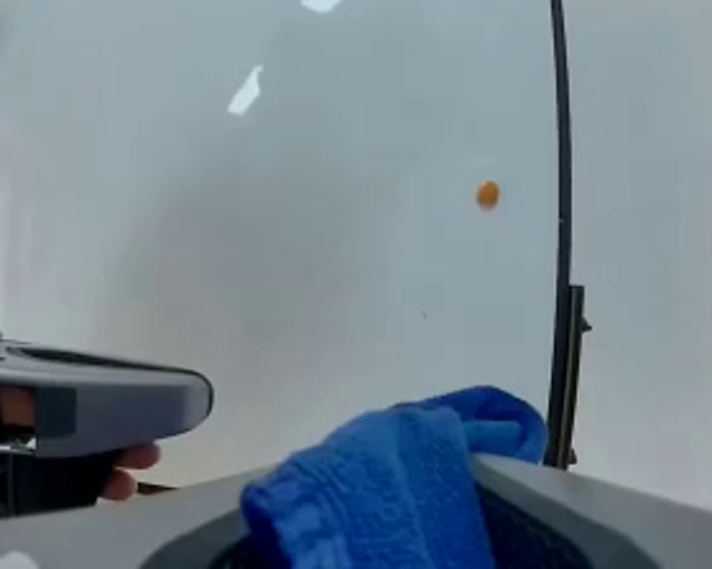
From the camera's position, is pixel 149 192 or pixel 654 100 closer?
pixel 149 192

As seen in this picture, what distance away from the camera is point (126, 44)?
493 mm

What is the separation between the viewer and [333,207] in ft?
1.642

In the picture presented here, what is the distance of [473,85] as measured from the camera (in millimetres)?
492

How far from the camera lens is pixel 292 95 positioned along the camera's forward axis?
1.623ft

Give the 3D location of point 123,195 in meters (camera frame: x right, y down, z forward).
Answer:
(-0.328, -0.120, 0.502)

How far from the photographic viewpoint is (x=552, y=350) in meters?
0.504

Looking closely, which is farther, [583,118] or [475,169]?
[583,118]

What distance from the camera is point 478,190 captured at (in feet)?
1.632

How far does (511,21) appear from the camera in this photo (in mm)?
487

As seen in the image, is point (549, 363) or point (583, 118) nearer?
point (549, 363)

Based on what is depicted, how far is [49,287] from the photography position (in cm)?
50.8

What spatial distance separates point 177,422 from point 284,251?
1.156ft

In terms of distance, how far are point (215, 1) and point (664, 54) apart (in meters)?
0.979

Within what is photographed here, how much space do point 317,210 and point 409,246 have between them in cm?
12.9

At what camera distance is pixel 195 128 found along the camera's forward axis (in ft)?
1.631

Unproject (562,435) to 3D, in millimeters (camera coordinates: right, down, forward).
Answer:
(293, 223, 495)

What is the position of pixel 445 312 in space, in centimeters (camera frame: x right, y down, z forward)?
(11.8, 3.8, 50.4)

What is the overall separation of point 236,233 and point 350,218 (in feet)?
0.501

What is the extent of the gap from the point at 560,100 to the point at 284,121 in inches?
15.93

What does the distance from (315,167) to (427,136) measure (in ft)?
0.518
